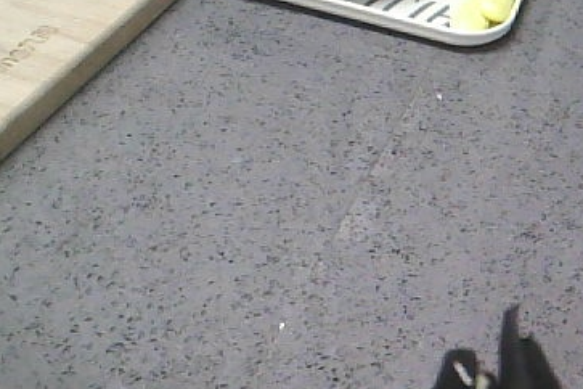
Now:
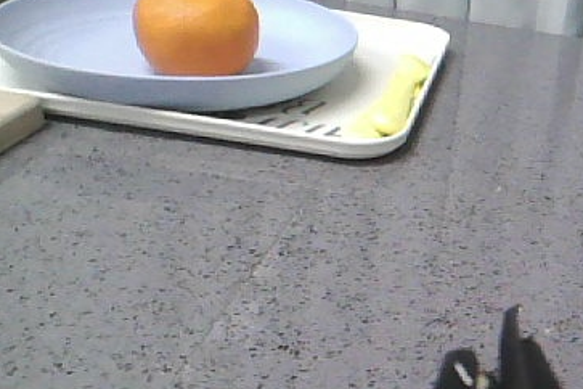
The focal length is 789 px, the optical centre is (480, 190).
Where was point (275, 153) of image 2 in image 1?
[389, 34]
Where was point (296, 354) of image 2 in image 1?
[406, 258]
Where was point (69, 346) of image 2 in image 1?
[228, 236]
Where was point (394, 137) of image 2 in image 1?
[499, 27]
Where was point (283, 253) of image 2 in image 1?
[396, 152]
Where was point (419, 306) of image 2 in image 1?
[510, 217]
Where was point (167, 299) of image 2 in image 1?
[302, 195]
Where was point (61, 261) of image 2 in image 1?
[215, 148]
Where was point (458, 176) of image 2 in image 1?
[557, 70]
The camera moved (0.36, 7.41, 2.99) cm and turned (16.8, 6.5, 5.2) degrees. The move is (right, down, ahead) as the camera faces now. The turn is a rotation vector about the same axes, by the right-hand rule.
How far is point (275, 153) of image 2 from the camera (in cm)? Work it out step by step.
Match in image 1: (389, 34)
Lens distortion: small
Corrected for the turn = (389, 34) rotated by (-16.8, -6.5, -5.2) degrees = (295, 280)
Disparity in y = 280 - 153 = 127 px
Pixels from centre = 280 - 190 = 90 px
Depth = (focal length * move down - pixels from centre * move ahead) / disparity = (789 * 7.41 - 90 * 2.99) / 127 = (5846.49 - 269.1) / 127 = 5577.39 / 127 = 43.9 cm
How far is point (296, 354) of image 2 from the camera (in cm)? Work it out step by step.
Match in image 1: (406, 258)
Lens distortion: small
Corrected for the turn = (406, 258) rotated by (-16.8, -6.5, -5.2) degrees = (323, 519)
Disparity in y = 519 - 354 = 165 px
Pixels from centre = 519 - 190 = 329 px
Depth = (focal length * move down - pixels from centre * move ahead) / disparity = (789 * 7.41 - 329 * 2.99) / 165 = (5846.49 - 983.71) / 165 = 4862.78 / 165 = 29.5 cm
